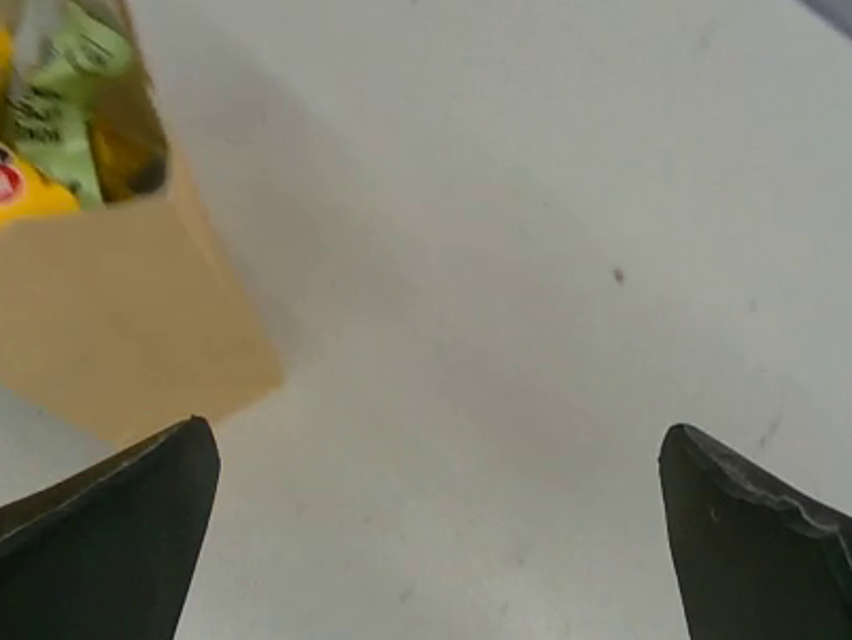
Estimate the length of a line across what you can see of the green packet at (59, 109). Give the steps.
True span ≈ 5.4 cm
Endpoints: (46, 173), (82, 7)
Span in the image = √((82 − 46)² + (173 − 7)²) = 170 px
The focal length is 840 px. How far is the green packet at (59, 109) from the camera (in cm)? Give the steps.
Distance from the camera = focal length × true span / span in the image = 840 × 5.4 / 170 = 26.7 cm
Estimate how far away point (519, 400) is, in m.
0.430
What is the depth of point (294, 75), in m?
0.481
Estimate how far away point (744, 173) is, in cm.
48.2
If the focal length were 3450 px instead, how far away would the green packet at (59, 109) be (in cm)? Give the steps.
Distance from the camera = focal length × true span / span in the image = 3450 × 5.4 / 170 = 109.6 cm
